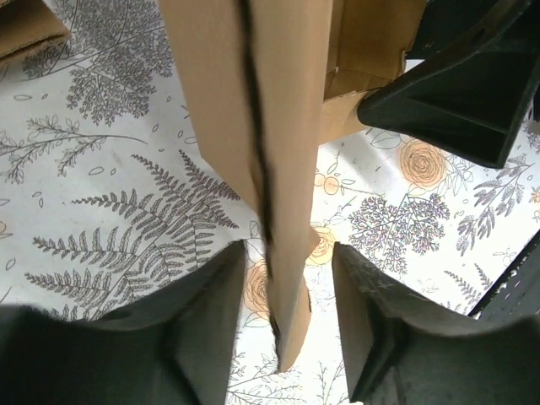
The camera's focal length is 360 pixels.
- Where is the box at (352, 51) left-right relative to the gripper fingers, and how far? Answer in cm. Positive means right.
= +4.3
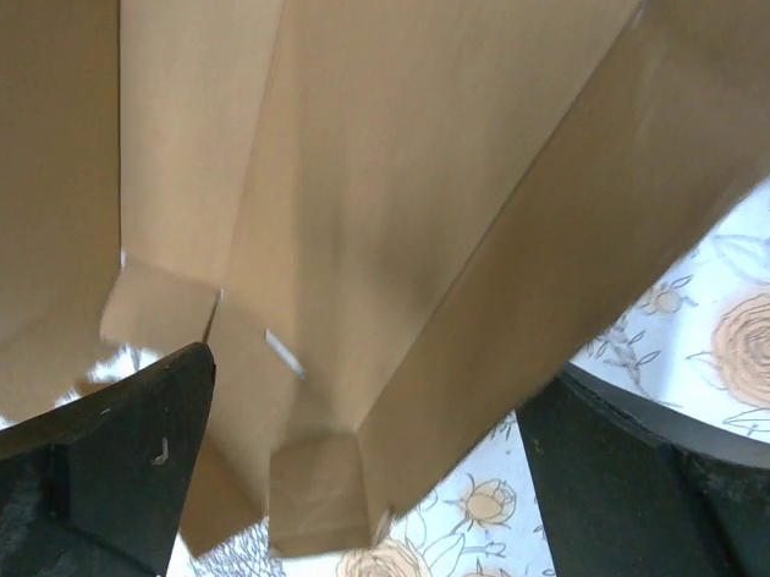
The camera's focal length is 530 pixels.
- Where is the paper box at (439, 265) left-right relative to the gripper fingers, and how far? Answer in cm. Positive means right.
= +2.3
